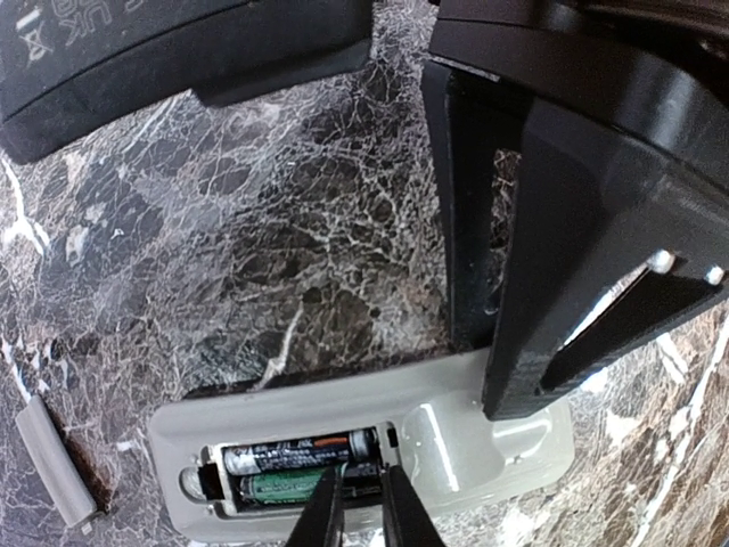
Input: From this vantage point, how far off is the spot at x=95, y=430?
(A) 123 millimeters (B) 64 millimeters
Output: (A) 123 millimeters
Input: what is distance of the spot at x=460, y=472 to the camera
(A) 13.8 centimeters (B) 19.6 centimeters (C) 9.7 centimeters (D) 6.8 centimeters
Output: (C) 9.7 centimeters
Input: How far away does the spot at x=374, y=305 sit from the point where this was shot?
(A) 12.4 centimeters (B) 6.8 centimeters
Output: (A) 12.4 centimeters
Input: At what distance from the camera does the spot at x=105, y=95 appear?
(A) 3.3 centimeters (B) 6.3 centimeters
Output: (A) 3.3 centimeters
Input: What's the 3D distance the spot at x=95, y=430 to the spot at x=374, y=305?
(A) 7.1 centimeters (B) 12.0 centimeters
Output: (B) 12.0 centimeters
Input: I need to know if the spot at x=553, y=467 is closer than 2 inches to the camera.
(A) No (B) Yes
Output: (A) No
